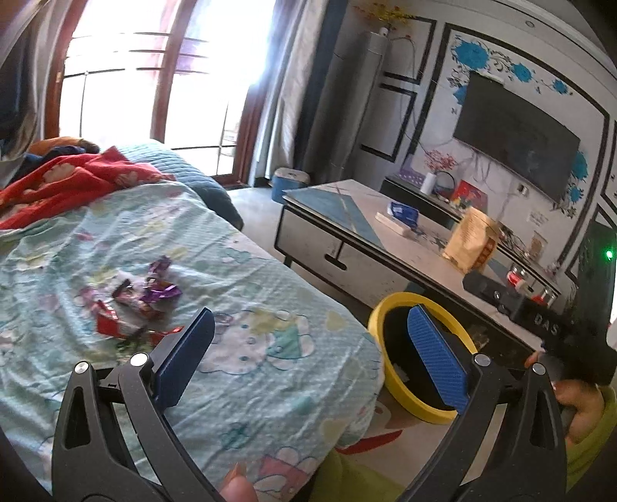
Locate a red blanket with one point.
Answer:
(73,177)

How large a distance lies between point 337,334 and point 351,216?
742 millimetres

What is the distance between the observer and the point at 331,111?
2036mm

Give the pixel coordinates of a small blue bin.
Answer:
[289,184]

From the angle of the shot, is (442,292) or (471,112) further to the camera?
(471,112)

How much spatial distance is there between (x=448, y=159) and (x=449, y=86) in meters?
0.774

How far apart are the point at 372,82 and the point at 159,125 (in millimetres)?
1859

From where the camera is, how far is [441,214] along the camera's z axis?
1720 mm

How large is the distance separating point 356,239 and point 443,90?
2030 millimetres

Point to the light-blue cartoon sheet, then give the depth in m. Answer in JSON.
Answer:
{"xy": [246, 270], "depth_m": 0.319}

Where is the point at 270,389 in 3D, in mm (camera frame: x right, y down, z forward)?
(-36, 132, 188)

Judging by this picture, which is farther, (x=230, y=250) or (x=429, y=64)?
(x=429, y=64)

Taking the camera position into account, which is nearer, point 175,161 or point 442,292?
point 442,292

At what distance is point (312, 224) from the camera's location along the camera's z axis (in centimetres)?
93.2

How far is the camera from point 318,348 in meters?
0.245

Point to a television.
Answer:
(516, 138)

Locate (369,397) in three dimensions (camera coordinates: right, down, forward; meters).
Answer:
(0.067, 0.167, 0.219)

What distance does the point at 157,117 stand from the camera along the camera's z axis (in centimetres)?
118.0

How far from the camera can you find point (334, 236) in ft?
2.927

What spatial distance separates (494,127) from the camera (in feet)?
4.657

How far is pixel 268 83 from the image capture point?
1.642m
